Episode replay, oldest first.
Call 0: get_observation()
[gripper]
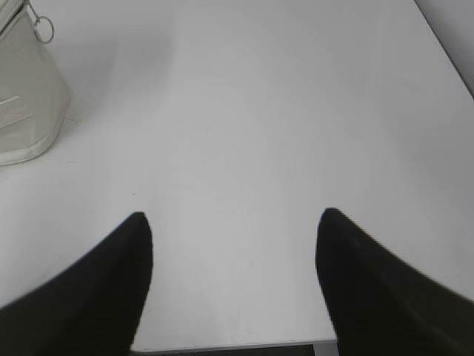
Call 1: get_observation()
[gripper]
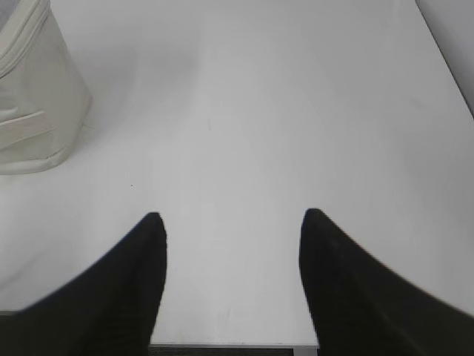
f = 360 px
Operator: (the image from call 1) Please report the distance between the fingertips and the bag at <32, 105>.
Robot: I'd put it at 32 centimetres.
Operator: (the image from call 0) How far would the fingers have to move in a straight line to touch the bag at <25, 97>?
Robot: Approximately 38 centimetres.
